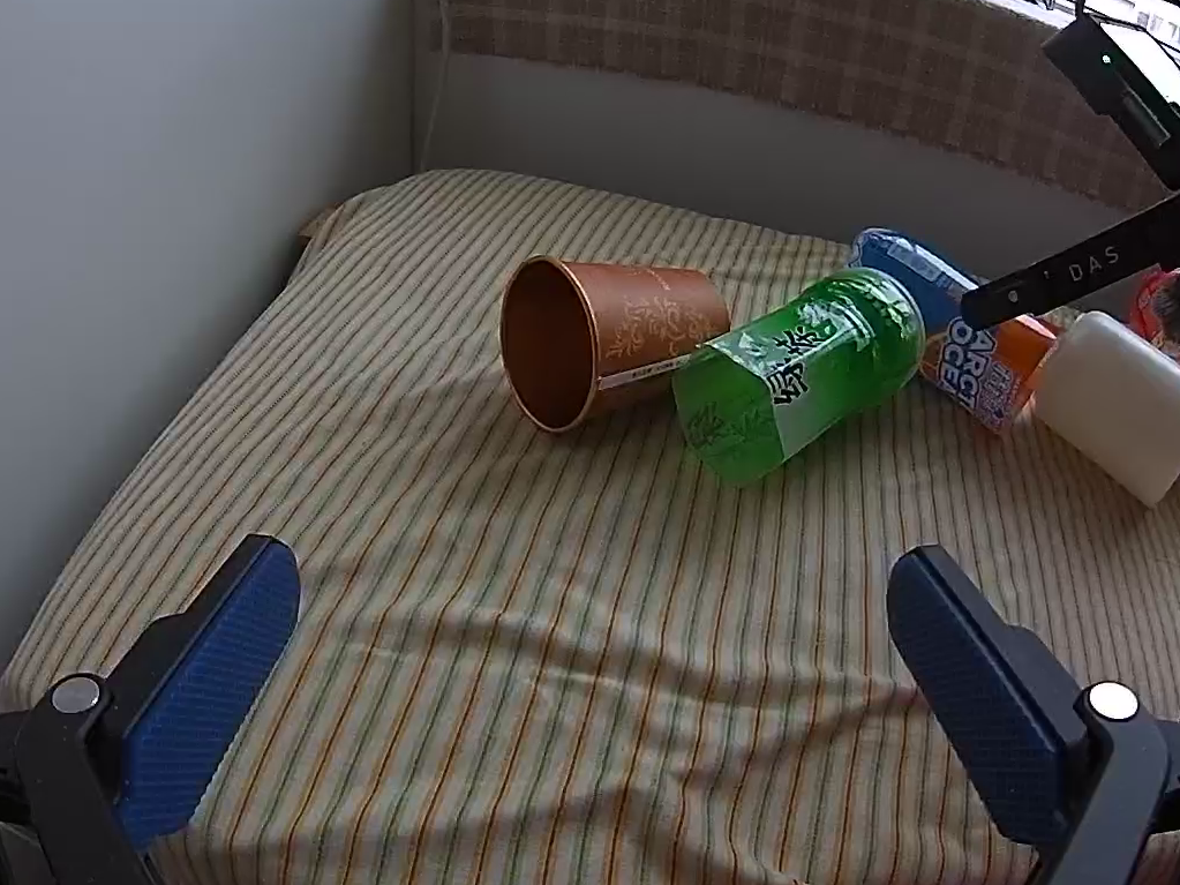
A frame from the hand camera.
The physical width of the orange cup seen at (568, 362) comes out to 5.9 centimeters.
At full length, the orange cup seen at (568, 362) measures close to 9.9 centimeters.
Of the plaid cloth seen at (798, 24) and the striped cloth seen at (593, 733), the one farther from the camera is the plaid cloth.
